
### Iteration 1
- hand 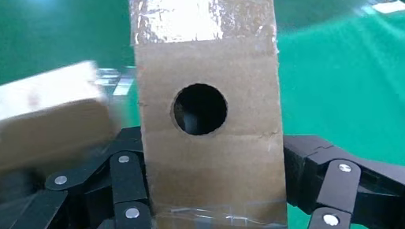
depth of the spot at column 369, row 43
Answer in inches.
About 27.3 in.
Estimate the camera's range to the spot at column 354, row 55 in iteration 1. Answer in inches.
It's about 26.8 in away.

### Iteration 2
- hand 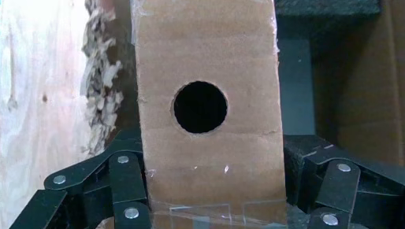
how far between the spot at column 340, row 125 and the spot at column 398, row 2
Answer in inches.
Straight line: 7.1 in.

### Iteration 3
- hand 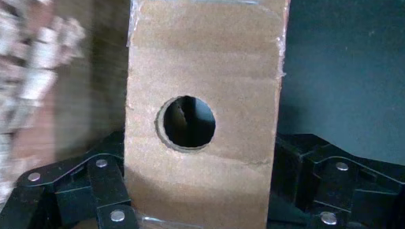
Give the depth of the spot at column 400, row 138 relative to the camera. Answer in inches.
I'd say 12.8 in.
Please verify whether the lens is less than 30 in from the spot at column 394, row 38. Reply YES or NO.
YES.
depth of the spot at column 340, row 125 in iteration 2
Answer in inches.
Somewhere near 19.2 in.

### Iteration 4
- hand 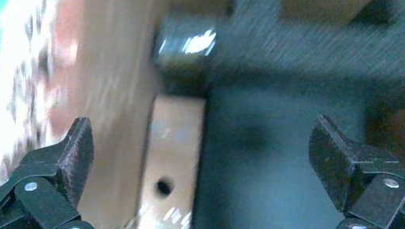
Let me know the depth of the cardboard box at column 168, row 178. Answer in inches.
Approximately 12.7 in.
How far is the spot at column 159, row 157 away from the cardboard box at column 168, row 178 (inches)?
They're about 0.8 in apart.
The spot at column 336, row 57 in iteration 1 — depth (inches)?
That's 26.5 in.
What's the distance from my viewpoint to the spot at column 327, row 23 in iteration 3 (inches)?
Roughly 12.9 in from the viewpoint.
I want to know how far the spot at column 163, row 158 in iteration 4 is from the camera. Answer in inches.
Estimated at 12.7 in.
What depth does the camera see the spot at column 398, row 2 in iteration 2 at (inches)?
Its depth is about 14.4 in.
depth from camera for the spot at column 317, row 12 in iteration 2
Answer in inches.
That's 15.4 in.
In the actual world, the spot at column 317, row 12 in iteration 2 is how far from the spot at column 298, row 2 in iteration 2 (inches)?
That's roughly 1.0 in.
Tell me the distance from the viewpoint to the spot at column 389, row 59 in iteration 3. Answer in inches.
Estimated at 12.7 in.
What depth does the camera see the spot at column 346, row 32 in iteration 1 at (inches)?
It's roughly 27.3 in from the lens.
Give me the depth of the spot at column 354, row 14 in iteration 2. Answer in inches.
That's 15.5 in.
